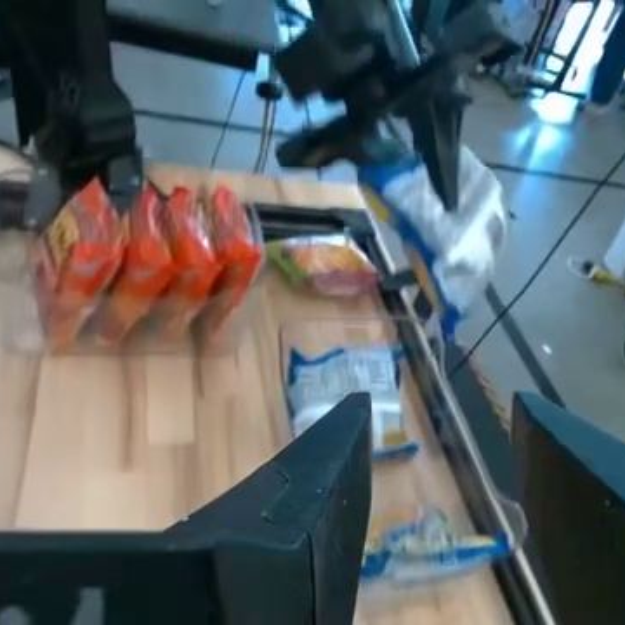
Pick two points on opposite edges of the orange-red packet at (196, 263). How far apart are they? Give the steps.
Physical span ≈ 4.4 cm
Endpoints: (175, 262), (220, 265)
Apparent span = √((220 - 175)² + (265 - 262)²) = 45 px
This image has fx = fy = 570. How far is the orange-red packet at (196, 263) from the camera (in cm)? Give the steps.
Distance = focal length · physical span / apparent span = 570 · 4.4 / 45 = 55.7 cm
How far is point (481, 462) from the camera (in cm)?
59.1
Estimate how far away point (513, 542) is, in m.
0.53
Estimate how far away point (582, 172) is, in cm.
362.7
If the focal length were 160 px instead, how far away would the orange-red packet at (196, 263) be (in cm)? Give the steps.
Distance = focal length · physical span / apparent span = 160 · 4.4 / 45 = 15.6 cm
